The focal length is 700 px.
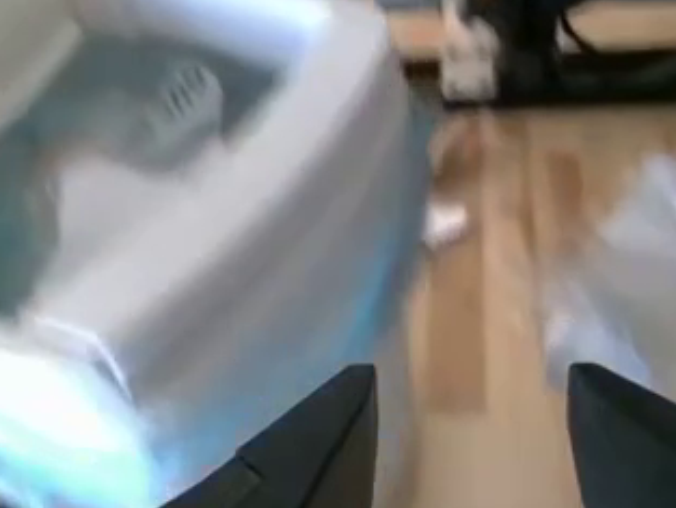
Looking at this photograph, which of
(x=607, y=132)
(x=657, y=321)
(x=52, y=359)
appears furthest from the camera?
(x=607, y=132)

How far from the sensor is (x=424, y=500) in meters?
0.45

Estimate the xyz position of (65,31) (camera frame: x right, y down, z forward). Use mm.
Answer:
(-124, -103, 340)

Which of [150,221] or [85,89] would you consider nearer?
[150,221]

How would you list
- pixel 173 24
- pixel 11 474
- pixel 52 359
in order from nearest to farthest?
pixel 52 359
pixel 11 474
pixel 173 24

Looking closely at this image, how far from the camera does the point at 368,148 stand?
0.23 metres

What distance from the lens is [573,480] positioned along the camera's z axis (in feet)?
1.43

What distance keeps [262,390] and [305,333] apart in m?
0.02

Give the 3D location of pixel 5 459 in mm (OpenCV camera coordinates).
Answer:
(-104, 65, 231)

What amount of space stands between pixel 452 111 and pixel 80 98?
16.07 inches

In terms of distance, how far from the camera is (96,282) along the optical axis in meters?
0.19

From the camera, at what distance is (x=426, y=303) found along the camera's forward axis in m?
0.55

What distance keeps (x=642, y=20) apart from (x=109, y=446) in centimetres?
70.5

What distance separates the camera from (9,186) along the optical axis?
32.7 centimetres

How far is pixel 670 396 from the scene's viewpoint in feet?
1.50

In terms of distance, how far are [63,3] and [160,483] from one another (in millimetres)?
231

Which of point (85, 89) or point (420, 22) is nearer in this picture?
point (85, 89)

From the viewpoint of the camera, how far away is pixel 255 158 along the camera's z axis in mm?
213

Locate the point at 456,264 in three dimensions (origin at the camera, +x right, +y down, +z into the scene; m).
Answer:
(0.098, 0.009, 0.565)

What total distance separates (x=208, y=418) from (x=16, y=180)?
179 millimetres

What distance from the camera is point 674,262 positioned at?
1.708 ft

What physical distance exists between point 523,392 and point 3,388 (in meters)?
0.36
